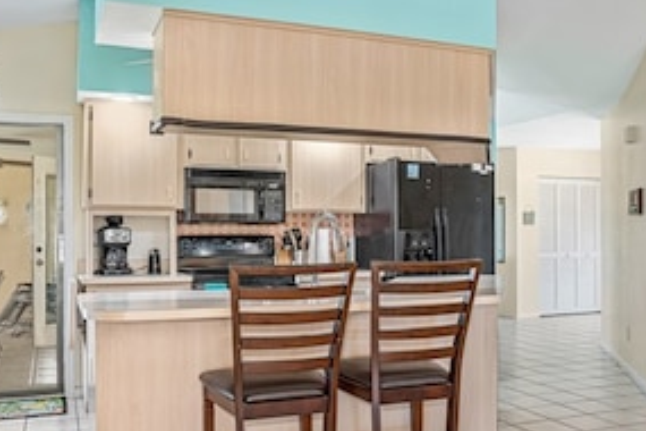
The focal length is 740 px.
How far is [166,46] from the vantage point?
3410mm

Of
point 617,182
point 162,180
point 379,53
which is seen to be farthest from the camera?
point 617,182

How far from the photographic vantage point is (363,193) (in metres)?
5.94

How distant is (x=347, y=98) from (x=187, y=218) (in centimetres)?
240

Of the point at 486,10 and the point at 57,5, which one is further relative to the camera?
the point at 57,5

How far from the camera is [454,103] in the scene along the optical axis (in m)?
3.95

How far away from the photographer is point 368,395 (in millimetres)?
2845

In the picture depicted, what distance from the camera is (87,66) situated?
208 inches

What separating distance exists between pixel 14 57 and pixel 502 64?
395cm

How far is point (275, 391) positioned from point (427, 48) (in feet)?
6.74

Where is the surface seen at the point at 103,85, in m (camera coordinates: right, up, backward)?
(-1.53, 0.91, -5.29)

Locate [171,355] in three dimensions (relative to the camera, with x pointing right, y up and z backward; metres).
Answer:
(-0.62, -0.58, -3.09)

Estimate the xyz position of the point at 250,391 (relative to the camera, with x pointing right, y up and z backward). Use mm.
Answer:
(-260, -641, -2700)

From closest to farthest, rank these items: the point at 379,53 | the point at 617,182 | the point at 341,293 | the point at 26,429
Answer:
the point at 341,293 < the point at 379,53 < the point at 26,429 < the point at 617,182

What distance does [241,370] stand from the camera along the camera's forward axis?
262 cm

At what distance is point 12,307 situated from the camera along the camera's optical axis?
579 centimetres

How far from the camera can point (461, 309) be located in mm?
2938

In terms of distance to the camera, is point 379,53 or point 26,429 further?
point 26,429

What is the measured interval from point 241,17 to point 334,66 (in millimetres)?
521

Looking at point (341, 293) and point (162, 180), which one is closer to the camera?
point (341, 293)

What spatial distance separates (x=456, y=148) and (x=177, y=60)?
160 centimetres

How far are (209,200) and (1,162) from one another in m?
1.58

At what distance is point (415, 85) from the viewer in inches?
152
